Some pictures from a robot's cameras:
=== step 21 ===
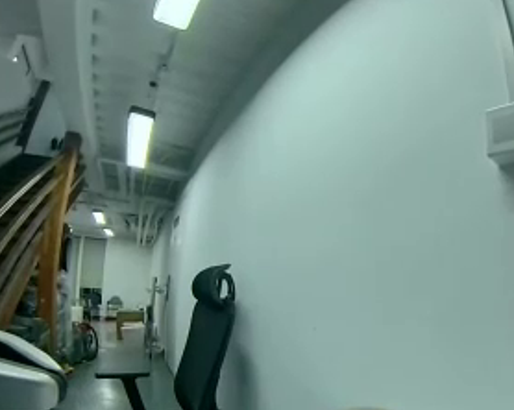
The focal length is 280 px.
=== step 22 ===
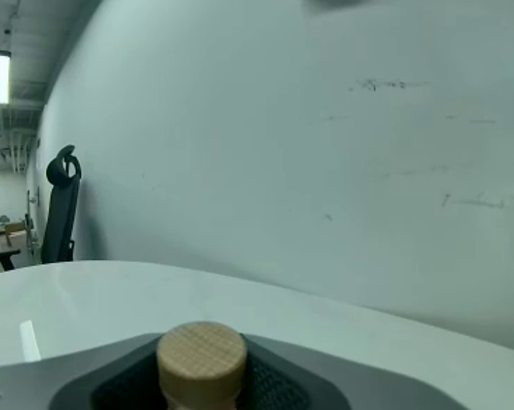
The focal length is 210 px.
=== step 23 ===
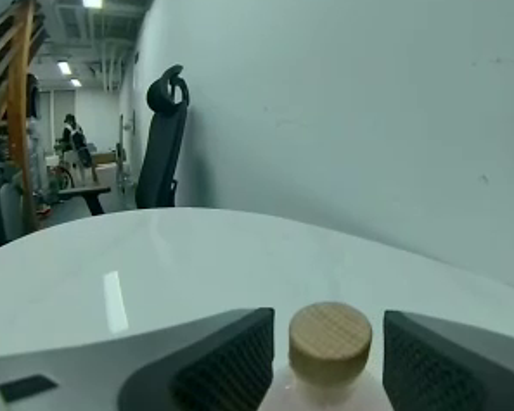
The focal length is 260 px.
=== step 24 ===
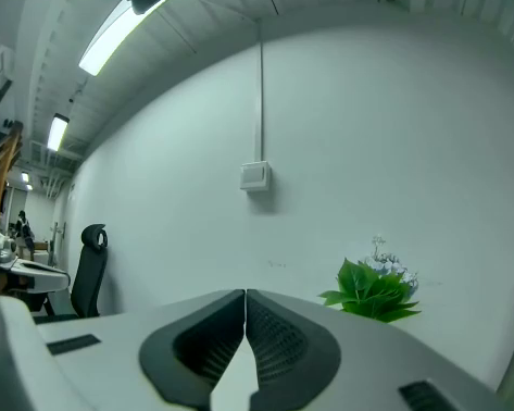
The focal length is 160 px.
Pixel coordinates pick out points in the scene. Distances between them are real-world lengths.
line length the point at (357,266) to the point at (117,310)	4.6 feet
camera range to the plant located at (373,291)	0.7 feet
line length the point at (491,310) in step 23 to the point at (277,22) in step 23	2.3 feet
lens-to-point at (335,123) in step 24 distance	1.6 feet
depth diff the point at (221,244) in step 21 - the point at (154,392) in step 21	-3.6 feet
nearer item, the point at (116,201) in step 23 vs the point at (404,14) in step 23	the point at (404,14) in step 23
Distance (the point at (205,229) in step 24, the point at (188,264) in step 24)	0.5 feet
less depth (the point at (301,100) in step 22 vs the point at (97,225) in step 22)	the point at (301,100) in step 22
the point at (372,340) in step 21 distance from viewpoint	1.6 feet
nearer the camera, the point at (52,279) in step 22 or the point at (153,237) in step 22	the point at (52,279) in step 22
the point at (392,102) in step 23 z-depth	1.1 feet
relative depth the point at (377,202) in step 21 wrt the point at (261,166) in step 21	-2.5 feet
